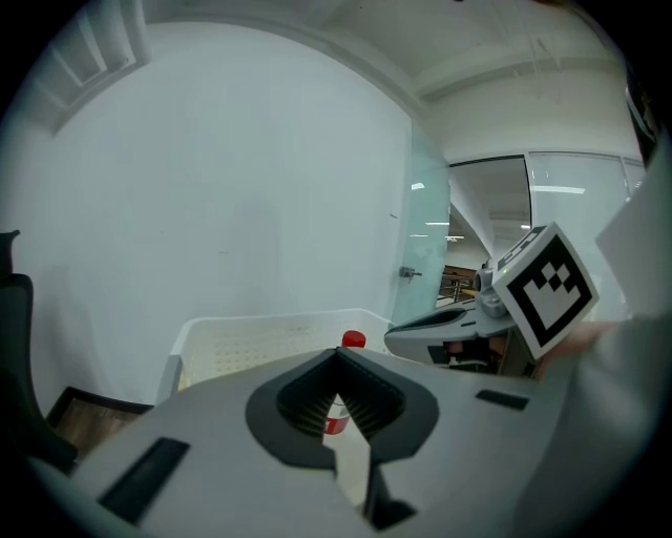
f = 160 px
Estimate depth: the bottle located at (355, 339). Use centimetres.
19.9 centimetres
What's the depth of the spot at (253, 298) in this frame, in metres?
0.694 metres
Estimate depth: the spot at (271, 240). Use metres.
0.701 metres
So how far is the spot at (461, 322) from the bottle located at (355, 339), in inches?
5.0 inches
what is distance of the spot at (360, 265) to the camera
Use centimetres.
102.2 centimetres
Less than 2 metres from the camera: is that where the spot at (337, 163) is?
Yes
